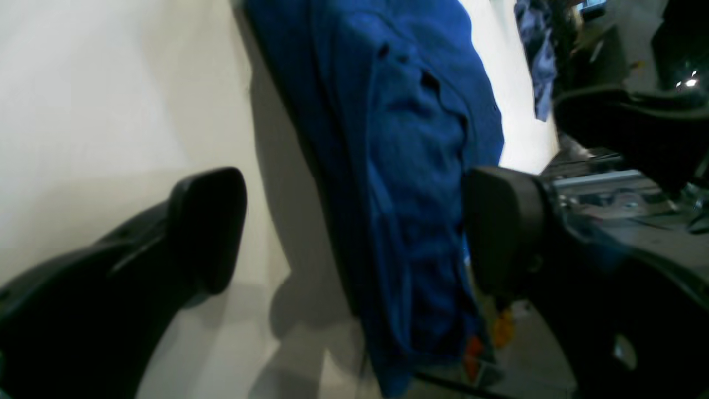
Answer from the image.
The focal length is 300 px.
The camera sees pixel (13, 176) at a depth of 2.8in.
